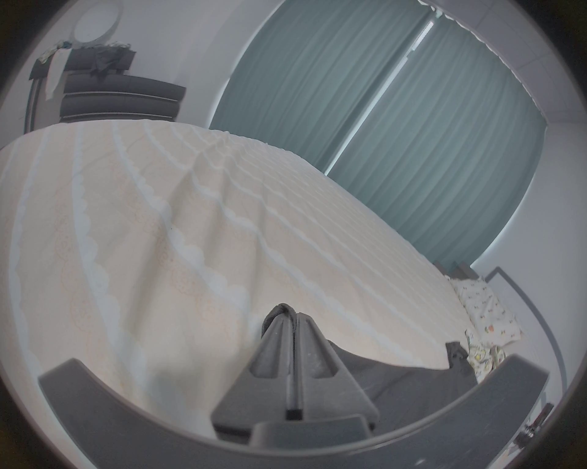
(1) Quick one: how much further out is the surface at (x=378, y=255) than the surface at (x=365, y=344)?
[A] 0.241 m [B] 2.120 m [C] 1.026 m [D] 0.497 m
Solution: [A]
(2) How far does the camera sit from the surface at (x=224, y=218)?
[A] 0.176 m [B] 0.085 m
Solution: [A]
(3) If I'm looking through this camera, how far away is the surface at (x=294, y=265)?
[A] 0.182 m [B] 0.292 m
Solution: [A]
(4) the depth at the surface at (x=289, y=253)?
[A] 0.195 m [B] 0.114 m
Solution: [A]
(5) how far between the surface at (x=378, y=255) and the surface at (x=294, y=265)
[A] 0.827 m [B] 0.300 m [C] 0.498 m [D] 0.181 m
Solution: [B]
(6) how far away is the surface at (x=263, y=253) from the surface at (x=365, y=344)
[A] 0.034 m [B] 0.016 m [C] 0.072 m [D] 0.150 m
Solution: [D]
